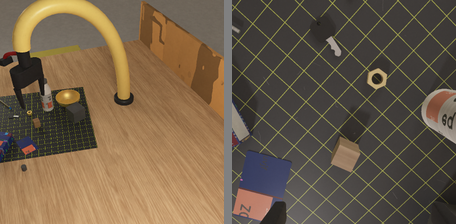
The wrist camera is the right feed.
If you stretched a string from the nut near column 382, row 81 straight to point column 294, row 77, how long would it be? Roughly is fine.
~10 cm

I'd like the distance from the camera to the nut near column 382, row 81. Roughly is fine.
About 25 cm from the camera.

Which of the card near column 261, row 185 or the block near column 345, row 154 is the shorter distance from the camera?
Going with the block.

How much distance lies between the card near column 261, row 185 and the key near column 325, row 33, point to point? Roughly is fine.
~19 cm

Give me the range from the camera to the key near column 325, row 33. Roughly is fine.
25 cm.

How far does point column 337, row 5 lie from the point of view of this shot? Roughly is fine.
Its depth is about 24 cm.

Report the depth value at point column 343, row 126. Roughly is fine.
Roughly 27 cm from the viewpoint.

